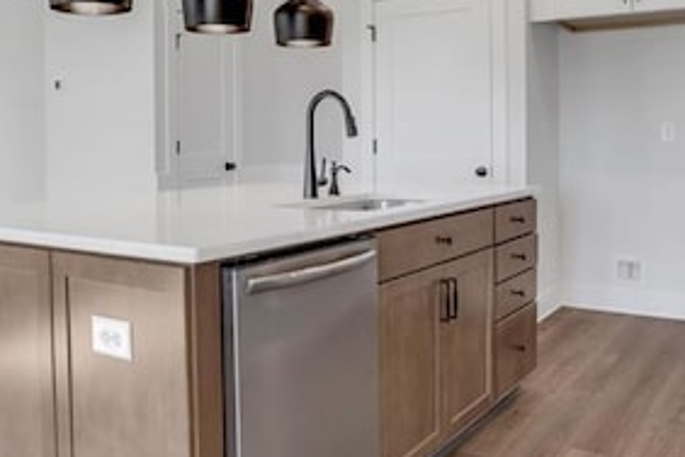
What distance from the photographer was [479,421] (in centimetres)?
301

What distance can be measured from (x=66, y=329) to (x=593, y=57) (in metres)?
3.77

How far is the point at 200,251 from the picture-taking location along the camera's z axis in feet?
4.98

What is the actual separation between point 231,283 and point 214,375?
0.65 feet

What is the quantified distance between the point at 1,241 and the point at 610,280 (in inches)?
149

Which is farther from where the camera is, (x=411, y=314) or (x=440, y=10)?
(x=440, y=10)

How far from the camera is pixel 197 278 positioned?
1568 mm

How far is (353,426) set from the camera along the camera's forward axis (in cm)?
205

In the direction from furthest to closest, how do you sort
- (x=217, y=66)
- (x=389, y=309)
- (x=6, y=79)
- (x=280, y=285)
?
(x=6, y=79), (x=217, y=66), (x=389, y=309), (x=280, y=285)

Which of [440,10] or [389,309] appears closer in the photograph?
[389,309]

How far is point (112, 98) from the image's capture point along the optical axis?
508cm

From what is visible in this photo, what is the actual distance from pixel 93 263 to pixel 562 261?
366cm

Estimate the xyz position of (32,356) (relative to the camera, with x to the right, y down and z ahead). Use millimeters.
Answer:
(-765, 308, 1872)

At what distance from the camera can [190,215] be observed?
2.12 metres

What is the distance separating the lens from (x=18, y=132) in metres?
7.15

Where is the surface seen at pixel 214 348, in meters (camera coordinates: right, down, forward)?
(-0.27, 0.25, 1.62)

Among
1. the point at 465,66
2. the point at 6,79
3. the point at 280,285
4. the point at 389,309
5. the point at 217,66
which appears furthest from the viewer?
the point at 6,79

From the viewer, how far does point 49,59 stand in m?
5.39

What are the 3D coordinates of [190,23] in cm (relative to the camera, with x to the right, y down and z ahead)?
(-54, -73, 257)

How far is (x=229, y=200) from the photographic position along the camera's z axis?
262cm

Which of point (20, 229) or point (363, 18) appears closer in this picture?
point (20, 229)

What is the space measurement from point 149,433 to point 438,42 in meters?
3.20

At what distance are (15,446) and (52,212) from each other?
62cm
